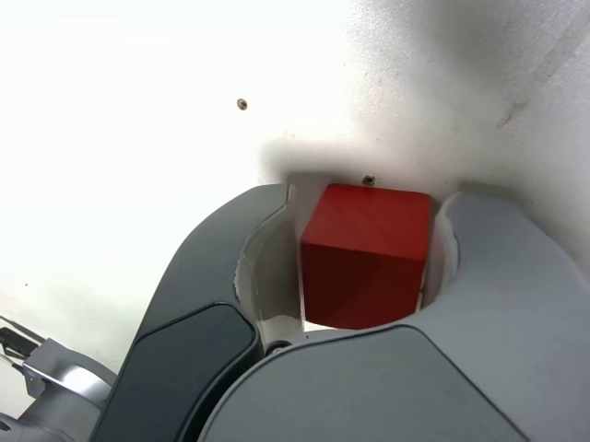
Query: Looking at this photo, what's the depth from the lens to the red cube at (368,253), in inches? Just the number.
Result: 4.4
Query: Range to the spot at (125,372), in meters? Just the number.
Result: 0.065
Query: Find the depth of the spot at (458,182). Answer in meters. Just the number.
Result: 0.131
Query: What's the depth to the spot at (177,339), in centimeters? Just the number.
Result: 7.0
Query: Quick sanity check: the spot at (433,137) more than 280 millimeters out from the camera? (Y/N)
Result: N
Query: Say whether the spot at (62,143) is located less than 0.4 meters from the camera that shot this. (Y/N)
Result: Y
